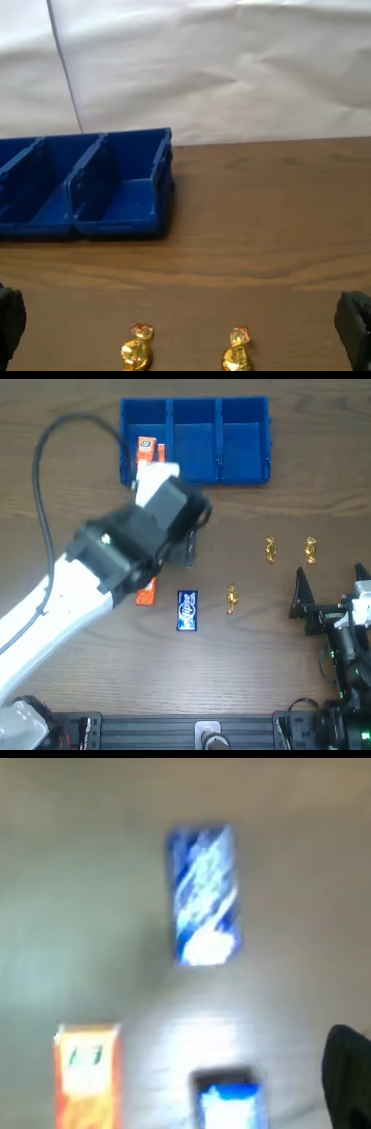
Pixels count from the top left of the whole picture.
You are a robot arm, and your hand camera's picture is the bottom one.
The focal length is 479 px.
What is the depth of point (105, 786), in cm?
30.5
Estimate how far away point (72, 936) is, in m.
0.29
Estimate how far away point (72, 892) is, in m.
0.30
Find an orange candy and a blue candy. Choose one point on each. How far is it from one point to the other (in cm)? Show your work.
Orange candy: at (87, 1082), depth ≈ 28.1 cm
Blue candy: at (203, 895), depth ≈ 27.4 cm
Offset in the image plane ≈ 13.0 cm
Depth offset = 28.1 - 27.4 = 0.7 cm
Straight-line distance = √(offset in the image plane² + depth offset²) = √(13.0² + 0.7²) = 13.0 cm
